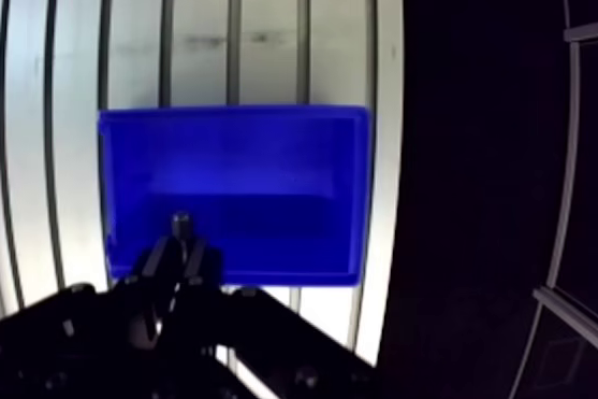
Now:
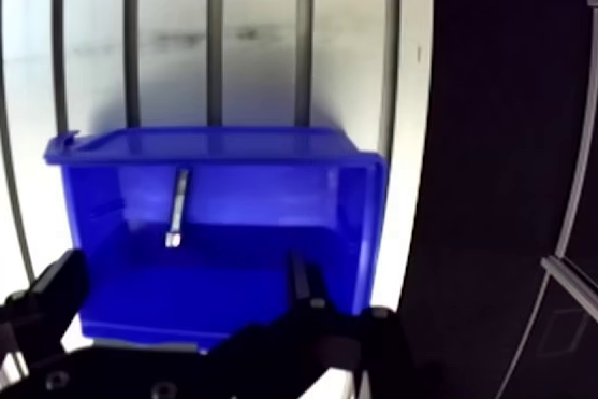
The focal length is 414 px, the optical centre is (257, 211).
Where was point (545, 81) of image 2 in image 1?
[527, 116]
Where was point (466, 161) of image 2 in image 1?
[454, 198]
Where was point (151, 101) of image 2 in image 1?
[181, 90]
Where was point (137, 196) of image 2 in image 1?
[165, 170]
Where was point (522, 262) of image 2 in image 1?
[511, 298]
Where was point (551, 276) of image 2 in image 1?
[544, 306]
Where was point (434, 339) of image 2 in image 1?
[430, 376]
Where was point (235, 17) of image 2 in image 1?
[250, 24]
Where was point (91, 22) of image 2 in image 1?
[134, 26]
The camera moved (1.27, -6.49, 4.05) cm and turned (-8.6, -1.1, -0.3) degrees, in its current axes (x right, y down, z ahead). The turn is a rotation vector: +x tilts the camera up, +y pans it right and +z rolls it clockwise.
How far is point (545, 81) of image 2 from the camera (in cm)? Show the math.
Same point in image 1: (527, 116)
Lens distortion: too large to triangulate
Depth by eye: about 101.7 cm
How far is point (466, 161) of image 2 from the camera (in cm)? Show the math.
Same point in image 1: (454, 198)
Lens distortion: too large to triangulate
Depth by eye: about 113.0 cm
